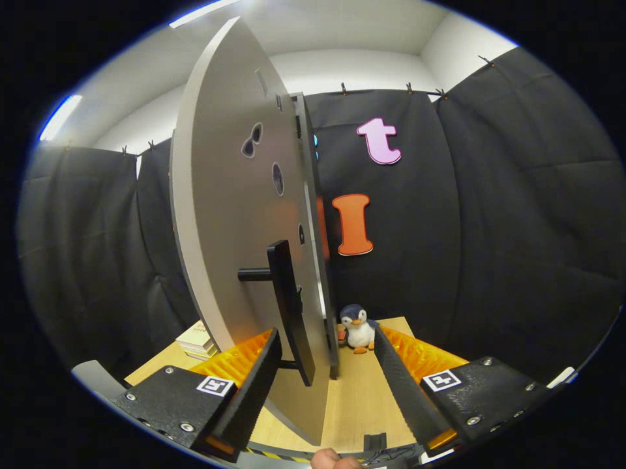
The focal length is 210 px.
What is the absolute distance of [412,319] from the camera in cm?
101.1

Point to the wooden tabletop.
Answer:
[356,404]

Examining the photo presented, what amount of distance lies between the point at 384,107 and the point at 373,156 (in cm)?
35.3

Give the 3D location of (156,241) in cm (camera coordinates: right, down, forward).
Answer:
(-97.0, 3.5, 105.9)

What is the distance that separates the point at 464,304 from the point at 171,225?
5.818ft

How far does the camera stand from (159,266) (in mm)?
1059

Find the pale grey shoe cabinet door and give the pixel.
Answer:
(225, 215)

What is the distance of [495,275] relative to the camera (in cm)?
73.8

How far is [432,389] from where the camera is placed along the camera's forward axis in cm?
5.5

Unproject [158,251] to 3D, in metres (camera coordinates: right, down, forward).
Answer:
(-0.957, 0.108, 1.061)

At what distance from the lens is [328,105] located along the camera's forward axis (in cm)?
95.9

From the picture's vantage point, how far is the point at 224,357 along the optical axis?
0.098 metres

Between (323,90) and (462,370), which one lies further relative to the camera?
(323,90)

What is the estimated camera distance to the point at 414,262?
3.216 feet

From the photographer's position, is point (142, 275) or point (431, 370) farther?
point (142, 275)

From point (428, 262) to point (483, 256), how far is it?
305 mm

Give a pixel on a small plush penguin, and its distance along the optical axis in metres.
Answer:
(358, 327), 0.720 metres

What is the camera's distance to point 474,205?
0.817 meters

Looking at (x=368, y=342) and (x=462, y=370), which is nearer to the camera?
(x=462, y=370)

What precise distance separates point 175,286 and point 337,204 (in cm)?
110.0
